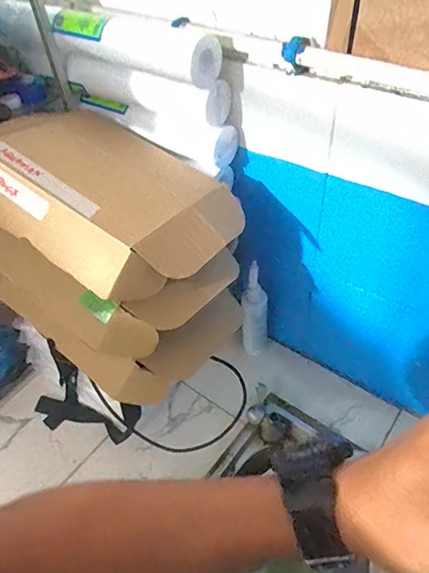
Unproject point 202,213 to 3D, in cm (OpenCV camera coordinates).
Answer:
(-1.6, -9.6, 57.7)

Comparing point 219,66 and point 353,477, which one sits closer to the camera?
point 353,477

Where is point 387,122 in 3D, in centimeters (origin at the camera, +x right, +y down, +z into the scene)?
(21.5, -20.4, 54.8)

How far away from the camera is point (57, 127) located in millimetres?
684

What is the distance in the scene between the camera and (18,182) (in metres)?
0.596

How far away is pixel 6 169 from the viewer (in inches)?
23.67

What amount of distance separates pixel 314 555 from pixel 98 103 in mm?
745

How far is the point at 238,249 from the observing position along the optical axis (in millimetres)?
808

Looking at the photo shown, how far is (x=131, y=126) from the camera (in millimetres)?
730

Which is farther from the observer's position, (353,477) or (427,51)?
(427,51)

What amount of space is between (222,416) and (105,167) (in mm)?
510

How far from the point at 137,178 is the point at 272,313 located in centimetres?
37.5

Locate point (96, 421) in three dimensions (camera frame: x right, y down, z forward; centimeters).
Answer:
(-23.1, 26.4, 87.2)

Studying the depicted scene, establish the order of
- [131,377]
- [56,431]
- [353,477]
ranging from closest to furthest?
[353,477]
[131,377]
[56,431]

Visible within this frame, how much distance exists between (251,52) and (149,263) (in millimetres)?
310

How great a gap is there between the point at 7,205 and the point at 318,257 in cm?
47.9

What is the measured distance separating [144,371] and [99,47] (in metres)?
0.478

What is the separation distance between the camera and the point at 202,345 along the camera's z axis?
26.81 inches

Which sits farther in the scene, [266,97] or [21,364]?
[21,364]

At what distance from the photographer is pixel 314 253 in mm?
741

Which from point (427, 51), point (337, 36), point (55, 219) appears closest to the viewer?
point (427, 51)

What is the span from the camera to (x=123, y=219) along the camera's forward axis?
0.613 metres

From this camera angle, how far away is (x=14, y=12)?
27.84 inches
